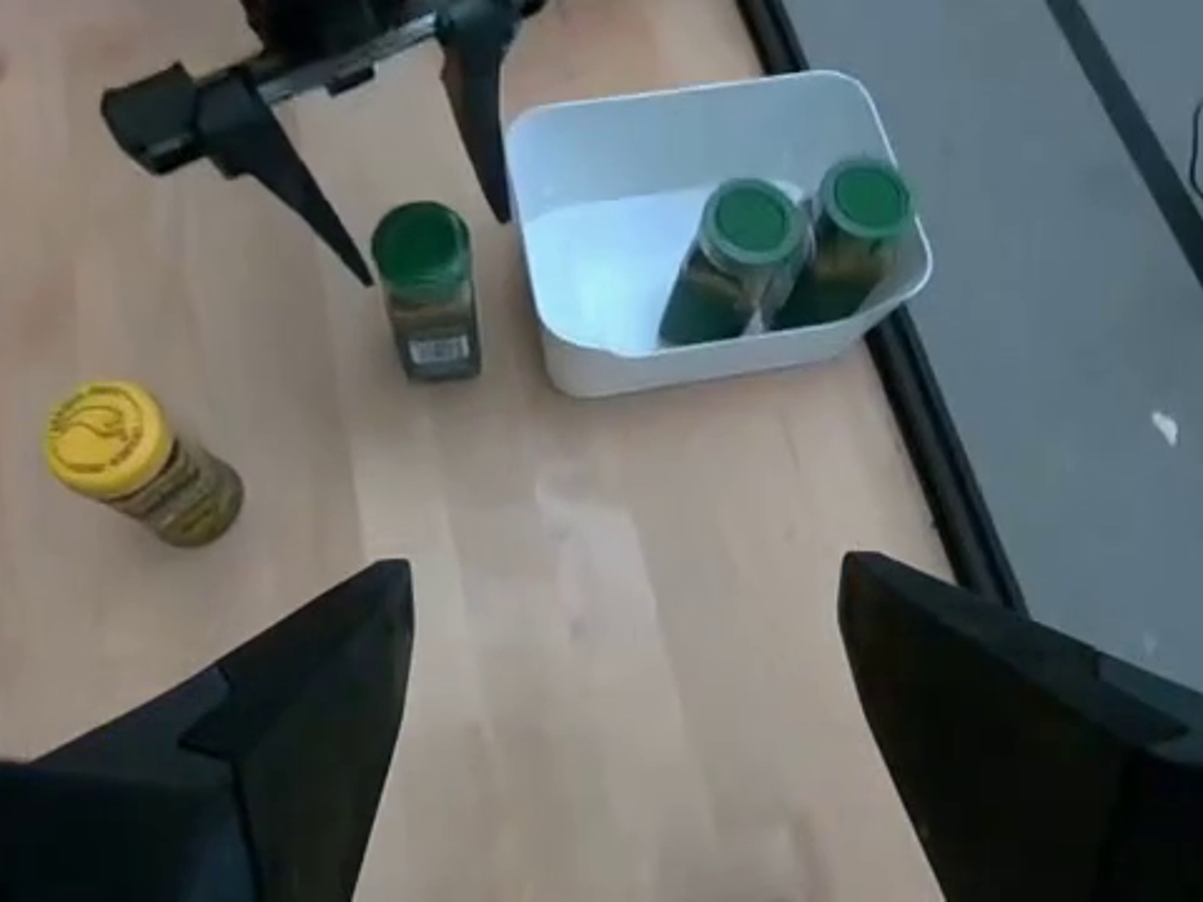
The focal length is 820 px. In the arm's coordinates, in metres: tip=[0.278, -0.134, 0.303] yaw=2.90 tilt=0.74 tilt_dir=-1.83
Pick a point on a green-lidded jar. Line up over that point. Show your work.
Green-lidded jar: at (424, 236)
Going straight down, the gripper lands at: (548, 730)
Error right in the picture ≈ -0.058 m
Error up in the picture ≈ 0.199 m
Picture right, in the arm's axes = (cos(yaw), sin(yaw)) = (cos(2.90), sin(2.90)) = (-0.971, 0.239)
Picture up, in the arm's axes = (-sin(yaw), cos(yaw)) = (-0.239, -0.971)
Move = error right * picture right + error up * picture up = -0.058 * (-0.971, 0.239) + 0.199 * (-0.239, -0.971) = (0.009, -0.207) m
Goal = tip + move = (0.278, -0.134) + (0.009, -0.207) = (0.287, -0.341) m
Distance to move = sqrt(0.009^2 + (-0.207)^2) = 0.207 m
Already lined up (within 0.02 m)? 0.207 >= 0.02, so no
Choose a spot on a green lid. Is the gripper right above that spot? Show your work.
Green lid: at (865, 191)
Going straight down, the gripper lands at: (548, 730)
Error right in the picture ≈ 0.140 m
Error up in the picture ≈ 0.226 m
Picture right, in the arm's axes = (cos(yaw), sin(yaw)) = (cos(2.90), sin(2.90)) = (-0.971, 0.239)
Picture up, in the arm's axes = (-sin(yaw), cos(yaw)) = (-0.239, -0.971)
Move = error right * picture right + error up * picture up = 0.140 * (-0.971, 0.239) + 0.226 * (-0.239, -0.971) = (-0.190, -0.186) m
Goal = tip + move = (0.278, -0.134) + (-0.190, -0.186) = (0.088, -0.320) m
Distance to move = sqrt((-0.190)^2 + (-0.186)^2) = 0.266 m
Lined up (within 0.02 m)? 0.266 >= 0.02, so no
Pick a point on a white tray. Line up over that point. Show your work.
White tray: at (625, 159)
Going straight down, the gripper lands at: (548, 730)
Error right in the picture ≈ 0.041 m
Error up in the picture ≈ 0.301 m
Picture right, in the arm's axes = (cos(yaw), sin(yaw)) = (cos(2.90), sin(2.90)) = (-0.971, 0.239)
Picture up, in the arm's axes = (-sin(yaw), cos(yaw)) = (-0.239, -0.971)
Move = error right * picture right + error up * picture up = 0.041 * (-0.971, 0.239) + 0.301 * (-0.239, -0.971) = (-0.112, -0.282) m
Goal = tip + move = (0.278, -0.134) + (-0.112, -0.282) = (0.166, -0.416) m
Distance to move = sqrt((-0.112)^2 + (-0.282)^2) = 0.303 m
Already lined up (within 0.02 m)? 0.303 >= 0.02, so no
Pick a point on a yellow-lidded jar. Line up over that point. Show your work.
Yellow-lidded jar: at (124, 462)
Going straight down, the gripper lands at: (548, 730)
Error right in the picture ≈ -0.172 m
Error up in the picture ≈ 0.093 m
Picture right, in the arm's axes = (cos(yaw), sin(yaw)) = (cos(2.90), sin(2.90)) = (-0.971, 0.239)
Picture up, in the arm's axes = (-sin(yaw), cos(yaw)) = (-0.239, -0.971)
Move = error right * picture right + error up * picture up = -0.172 * (-0.971, 0.239) + 0.093 * (-0.239, -0.971) = (0.145, -0.131) m
Goal = tip + move = (0.278, -0.134) + (0.145, -0.131) = (0.423, -0.265) m
Distance to move = sqrt(0.145^2 + (-0.131)^2) = 0.195 m
Already lined up (within 0.02 m)? 0.195 >= 0.02, so no
